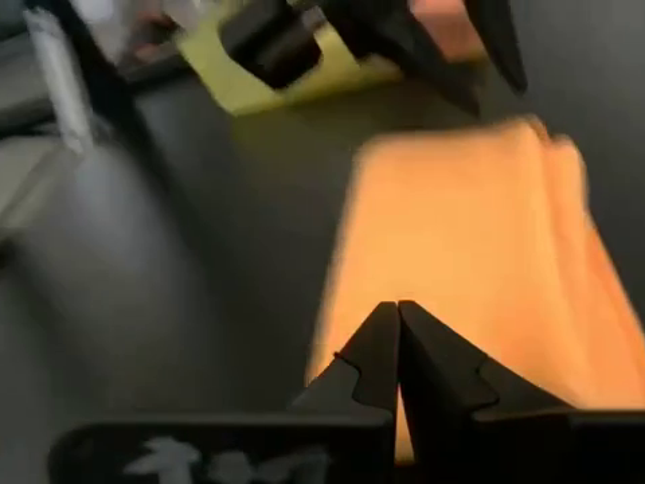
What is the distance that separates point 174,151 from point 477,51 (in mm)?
256

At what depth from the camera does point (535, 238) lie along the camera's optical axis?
18.0 cm

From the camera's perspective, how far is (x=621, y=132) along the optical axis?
0.219 meters

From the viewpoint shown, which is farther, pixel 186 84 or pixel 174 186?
pixel 186 84

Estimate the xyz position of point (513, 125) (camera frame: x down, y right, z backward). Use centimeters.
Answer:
(-6.8, 11.2, -24.8)

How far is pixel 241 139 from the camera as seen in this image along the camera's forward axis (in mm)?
350

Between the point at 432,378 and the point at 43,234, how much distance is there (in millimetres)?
340

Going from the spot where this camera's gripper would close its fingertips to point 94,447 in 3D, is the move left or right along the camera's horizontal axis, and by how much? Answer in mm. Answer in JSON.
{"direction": "left", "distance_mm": 37}

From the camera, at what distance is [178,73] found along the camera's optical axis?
0.539 meters

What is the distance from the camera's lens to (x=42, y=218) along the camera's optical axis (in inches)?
13.82

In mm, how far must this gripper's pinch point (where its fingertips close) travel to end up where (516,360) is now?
66

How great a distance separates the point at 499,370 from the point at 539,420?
0.029m

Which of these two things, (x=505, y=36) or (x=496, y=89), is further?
(x=496, y=89)

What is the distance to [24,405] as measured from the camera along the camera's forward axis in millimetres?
209

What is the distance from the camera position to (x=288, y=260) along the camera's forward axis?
227mm

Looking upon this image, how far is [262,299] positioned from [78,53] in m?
0.445

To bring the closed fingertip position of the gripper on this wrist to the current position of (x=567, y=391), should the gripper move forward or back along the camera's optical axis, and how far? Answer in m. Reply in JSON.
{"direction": "forward", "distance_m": 0.024}

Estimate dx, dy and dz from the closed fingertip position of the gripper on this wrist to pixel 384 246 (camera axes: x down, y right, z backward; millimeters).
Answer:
(-17, 12, -99)

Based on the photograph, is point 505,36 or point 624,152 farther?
point 624,152

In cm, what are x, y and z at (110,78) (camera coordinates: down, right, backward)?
(-19.2, -24.8, -52.9)

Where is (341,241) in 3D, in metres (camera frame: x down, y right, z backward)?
(0.000, 0.010, -0.224)

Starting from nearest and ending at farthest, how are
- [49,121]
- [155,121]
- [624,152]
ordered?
[624,152], [155,121], [49,121]

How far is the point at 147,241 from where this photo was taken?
28.1 cm

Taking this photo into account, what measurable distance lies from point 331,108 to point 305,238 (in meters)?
0.149

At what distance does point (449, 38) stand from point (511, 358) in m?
0.263

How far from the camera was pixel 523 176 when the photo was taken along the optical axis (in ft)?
0.685

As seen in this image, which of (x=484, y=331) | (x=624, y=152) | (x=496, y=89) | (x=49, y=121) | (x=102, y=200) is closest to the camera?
(x=484, y=331)
